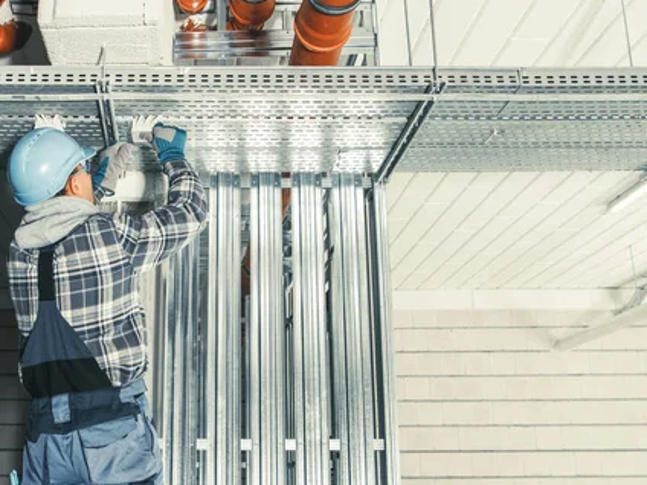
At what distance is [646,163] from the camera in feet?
12.6

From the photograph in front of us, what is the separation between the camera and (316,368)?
12.3 feet

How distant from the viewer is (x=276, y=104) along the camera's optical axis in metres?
3.17

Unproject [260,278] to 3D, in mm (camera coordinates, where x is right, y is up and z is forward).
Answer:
(-320, -182, 3861)

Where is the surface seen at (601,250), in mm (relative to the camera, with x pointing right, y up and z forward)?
(3121, -95, 8253)

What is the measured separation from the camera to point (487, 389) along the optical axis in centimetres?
954

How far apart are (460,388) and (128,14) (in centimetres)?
746

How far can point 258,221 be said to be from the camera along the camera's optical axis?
13.0 feet

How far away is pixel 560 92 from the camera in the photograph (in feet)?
10.1

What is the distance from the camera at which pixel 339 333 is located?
150 inches

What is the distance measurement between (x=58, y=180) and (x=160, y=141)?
1.74 feet

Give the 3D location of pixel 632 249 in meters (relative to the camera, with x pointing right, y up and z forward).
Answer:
(3.44, -0.08, 8.18)

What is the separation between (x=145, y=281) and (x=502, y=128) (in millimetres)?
2091

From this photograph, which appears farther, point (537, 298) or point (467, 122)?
point (537, 298)

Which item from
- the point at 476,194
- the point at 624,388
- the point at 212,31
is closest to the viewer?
the point at 212,31

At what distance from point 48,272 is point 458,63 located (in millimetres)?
2741

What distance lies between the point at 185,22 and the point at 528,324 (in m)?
7.24

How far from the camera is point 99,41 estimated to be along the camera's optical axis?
3.19 m

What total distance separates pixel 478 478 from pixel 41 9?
792cm

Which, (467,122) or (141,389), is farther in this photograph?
(467,122)

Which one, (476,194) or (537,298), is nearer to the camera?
(476,194)

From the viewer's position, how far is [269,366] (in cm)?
374

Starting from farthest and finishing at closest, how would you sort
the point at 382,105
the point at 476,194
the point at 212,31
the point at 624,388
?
1. the point at 624,388
2. the point at 476,194
3. the point at 212,31
4. the point at 382,105
